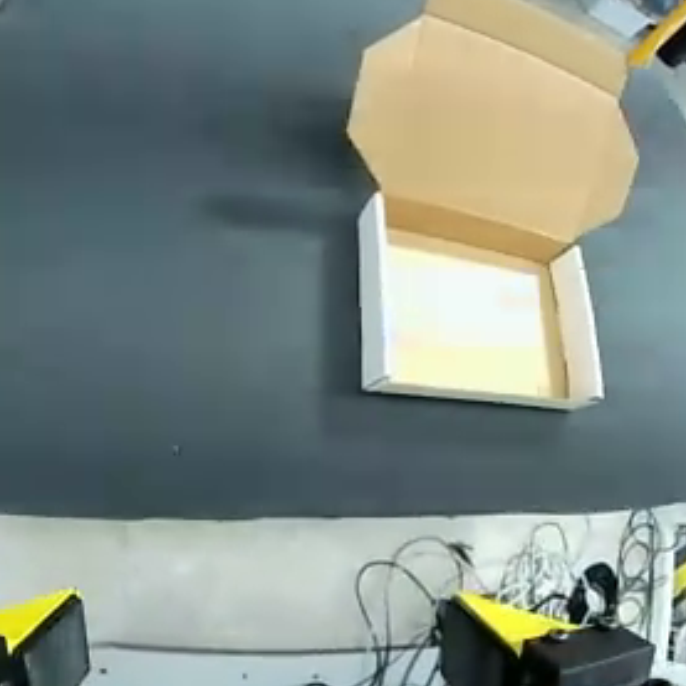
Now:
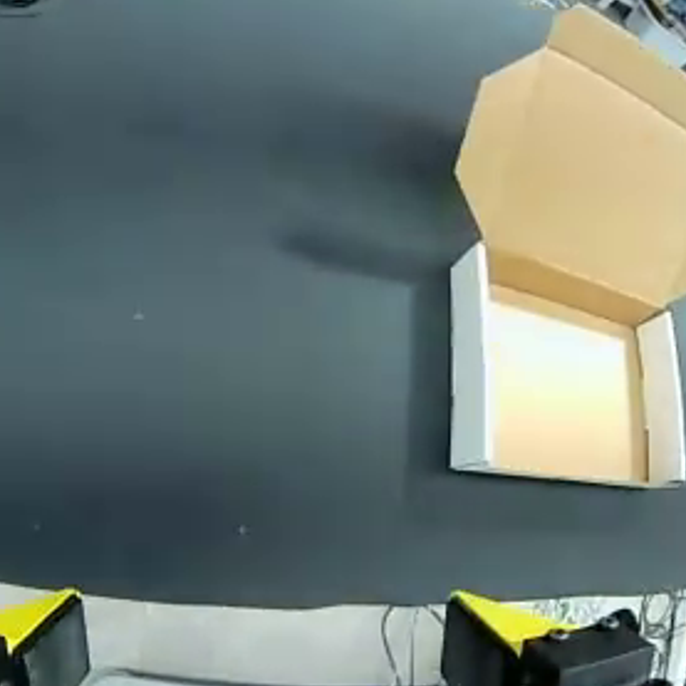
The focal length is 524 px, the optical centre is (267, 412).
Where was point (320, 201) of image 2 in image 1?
[239, 170]
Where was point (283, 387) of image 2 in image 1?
[209, 328]
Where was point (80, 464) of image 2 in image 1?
[38, 404]
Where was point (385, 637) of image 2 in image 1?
[359, 596]
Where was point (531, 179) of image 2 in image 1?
[422, 133]
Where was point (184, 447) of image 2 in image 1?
[126, 383]
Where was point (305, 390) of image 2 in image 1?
[229, 329]
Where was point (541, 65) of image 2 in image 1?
[420, 31]
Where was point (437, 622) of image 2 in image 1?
[413, 585]
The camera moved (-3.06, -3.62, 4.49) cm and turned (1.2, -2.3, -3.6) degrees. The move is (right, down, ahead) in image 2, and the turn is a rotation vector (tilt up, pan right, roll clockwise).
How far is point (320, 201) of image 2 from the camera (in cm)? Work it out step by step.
In image 1: (239, 170)
Lens distortion: too large to triangulate
Depth ≈ 33.1 cm
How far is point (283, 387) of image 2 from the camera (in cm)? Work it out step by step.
In image 1: (209, 328)
Lens distortion: small
With the camera's turn undone = (209, 328) rotated by (-1.2, 2.3, 3.6) degrees = (235, 337)
Parallax in y = 337 - 387 = -50 px
Pixels from centre = 337 - 412 = -75 px
Depth = (focal length · move down - pixels from centre · move ahead) / parallax = (524 · (-3.62) - (-75) · 4.49) / (-50) = (-1896.88 - (-336.75)) / (-50) = -1560.13 / (-50) = 31.2 cm
